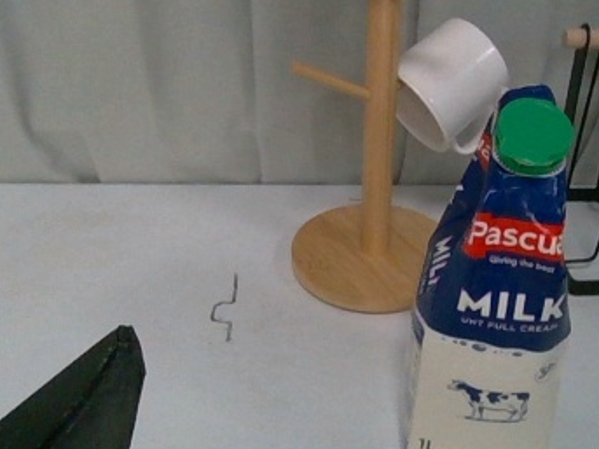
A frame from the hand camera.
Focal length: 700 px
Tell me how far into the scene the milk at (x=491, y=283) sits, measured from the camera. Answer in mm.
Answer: 288 millimeters.
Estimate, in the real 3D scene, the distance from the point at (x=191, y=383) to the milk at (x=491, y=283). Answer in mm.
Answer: 224 millimeters.
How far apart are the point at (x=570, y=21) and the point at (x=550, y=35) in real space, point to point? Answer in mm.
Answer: 19 millimeters.
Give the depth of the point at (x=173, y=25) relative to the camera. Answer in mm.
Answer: 522 millimeters.
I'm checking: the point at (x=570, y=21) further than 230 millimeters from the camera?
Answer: Yes.
